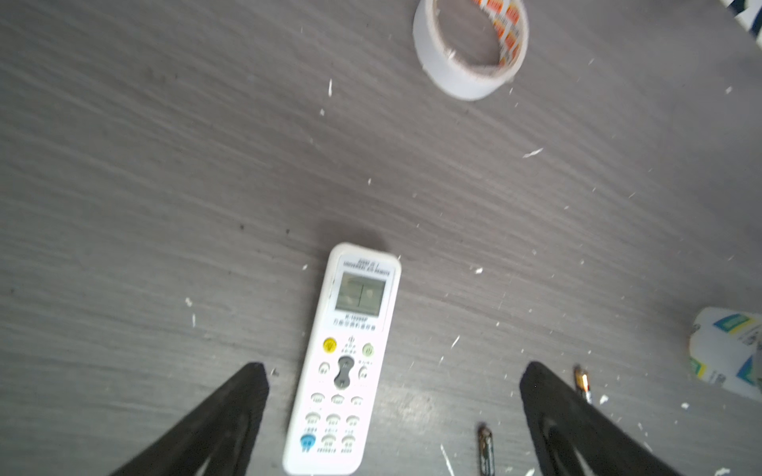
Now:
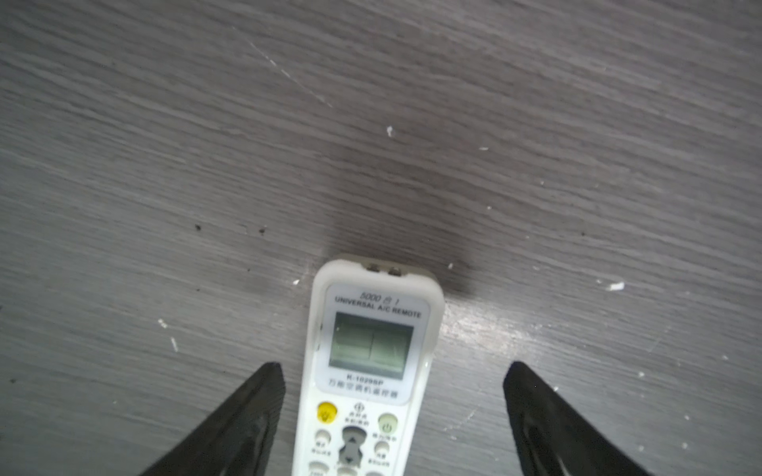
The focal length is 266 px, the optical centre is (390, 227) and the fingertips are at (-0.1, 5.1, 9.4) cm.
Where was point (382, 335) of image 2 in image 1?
[368, 288]
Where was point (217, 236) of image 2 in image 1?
[254, 234]
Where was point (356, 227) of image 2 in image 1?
[348, 232]
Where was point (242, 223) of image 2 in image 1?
[275, 226]
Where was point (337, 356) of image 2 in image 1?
[339, 303]
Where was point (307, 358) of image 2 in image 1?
[321, 304]
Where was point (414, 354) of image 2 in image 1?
[385, 299]
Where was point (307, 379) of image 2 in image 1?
[319, 320]
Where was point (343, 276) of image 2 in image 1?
[349, 249]
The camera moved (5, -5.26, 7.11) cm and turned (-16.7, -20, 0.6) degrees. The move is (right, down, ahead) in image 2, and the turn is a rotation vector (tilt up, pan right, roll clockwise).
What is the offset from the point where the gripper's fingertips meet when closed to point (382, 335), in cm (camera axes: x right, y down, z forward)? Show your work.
In image 1: (368, 288)
Lens distortion: small
With the camera's turn undone = (368, 288) rotated by (16.7, 20, -0.6) degrees = (463, 209)
Shift in y = 209 - 335 = -126 px
Pixels from centre = 209 - 227 = -18 px
Depth = (focal length · move down - pixels from centre · move ahead) / shift = (266 · (-5.26) - (-18) · 7.11) / (-126) = (-1399.16 - (-127.98)) / (-126) = -1271.18 / (-126) = 10.1 cm
Right of the camera ≈ -0.3 cm
Down from the camera ≈ 3.8 cm
From the fingertips = (right, down, depth) - fingertips = (-0.3, 3.8, 10.1) - (-0.1, 5.1, 9.4) = (-0.2, -1.3, 0.7) cm
If I closed now, would that point be between the fingertips? maybe
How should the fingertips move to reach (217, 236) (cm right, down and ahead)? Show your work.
In image 1: (254, 234)
Lens distortion: small
With the camera's turn undone = (254, 234) rotated by (16.7, 20, -0.6) degrees = (355, 158)
Shift in x = 355 - 217 = 138 px
Pixels from centre = 355 - 390 = -35 px
Depth = (focal length · move right - pixels from centre · move ahead) / shift = (266 · 5 - (-35) · 7.11) / 138 = (1330 - (-248.85)) / 138 = 1578.85 / 138 = 11.4 cm
Right of the camera = (x - centre x) · depth / focal length = (217 - 390) · 11.4 / 266 = -7.4 cm
Down from the camera = (y - centre y) · depth / focal length = (236 - 227) · 11.4 / 266 = 0.4 cm
From the fingertips = (right, down, depth) - fingertips = (-7.4, 0.4, 11.4) - (-0.1, 5.1, 9.4) = (-7.3, -4.7, 2.0) cm
If I closed now, would that point be between the fingertips? no
